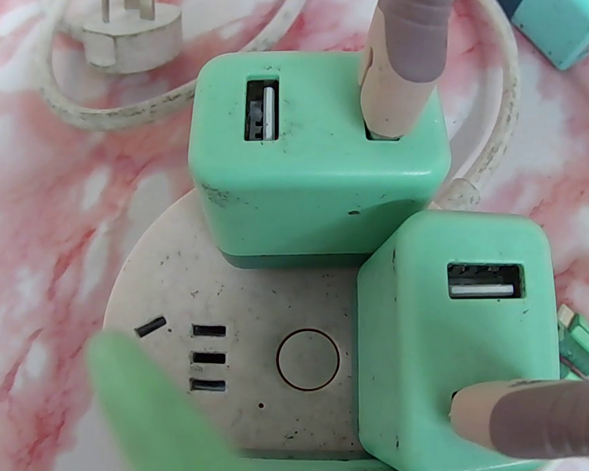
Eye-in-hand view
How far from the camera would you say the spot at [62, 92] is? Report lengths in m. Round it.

0.16 metres

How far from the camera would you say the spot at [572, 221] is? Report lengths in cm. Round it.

15 centimetres

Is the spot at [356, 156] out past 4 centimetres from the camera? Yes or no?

Yes

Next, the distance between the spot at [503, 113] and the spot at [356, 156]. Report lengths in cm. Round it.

12 centimetres

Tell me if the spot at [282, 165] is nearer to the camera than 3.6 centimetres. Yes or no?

No

